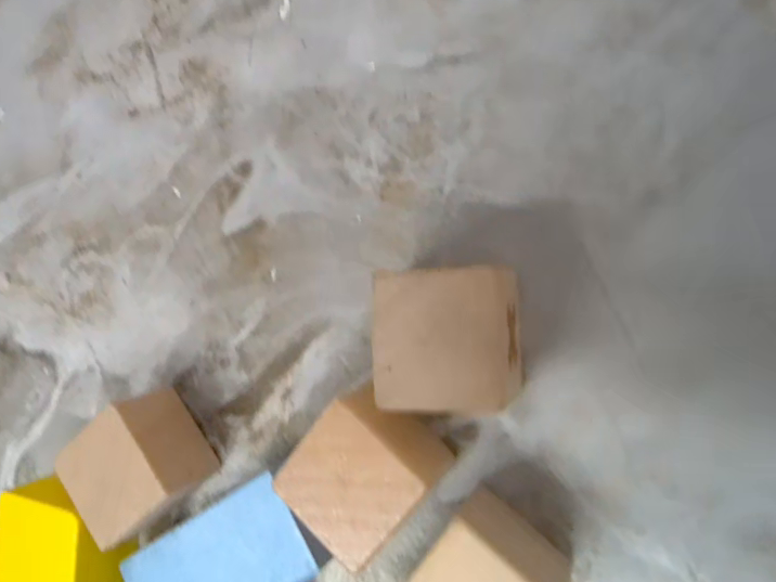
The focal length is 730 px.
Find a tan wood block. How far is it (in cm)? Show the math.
Pixel: (358, 476)
Opposite edges: (310, 429), (409, 517)
Size in the image = sqrt((409 - 310)**2 + (517 - 429)**2) = 132 px
Physical size ~ 3.0 cm
Depth = focal length * physical size / size in the image = 730 * 3.0 / 132 = 16.6 cm
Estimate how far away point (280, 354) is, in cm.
21.1
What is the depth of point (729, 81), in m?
0.17
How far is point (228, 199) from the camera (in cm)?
21.6
